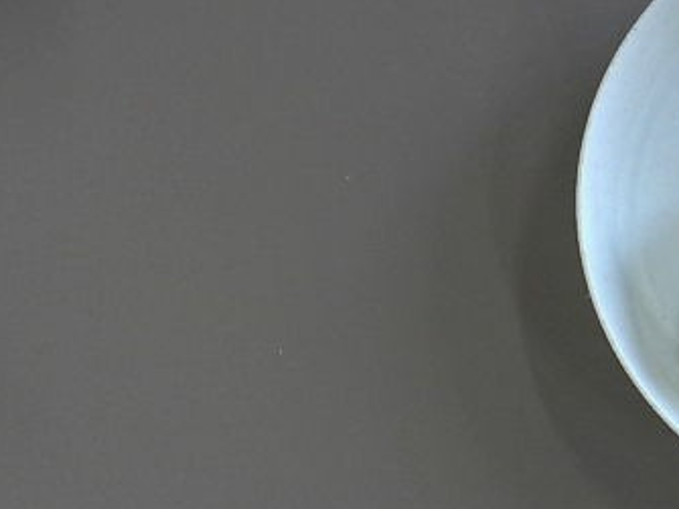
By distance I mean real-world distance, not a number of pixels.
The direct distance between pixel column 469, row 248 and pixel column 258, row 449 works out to 3.9 inches.
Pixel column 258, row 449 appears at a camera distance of 12.6 inches.
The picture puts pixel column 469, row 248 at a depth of 12.6 inches.
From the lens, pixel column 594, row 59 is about 12.7 inches away.
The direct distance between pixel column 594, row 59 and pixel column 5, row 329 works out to 8.8 inches.
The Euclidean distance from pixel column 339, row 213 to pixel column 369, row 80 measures 1.9 inches.
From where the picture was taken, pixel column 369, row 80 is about 12.9 inches away.
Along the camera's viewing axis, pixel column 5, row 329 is 13.0 inches out.
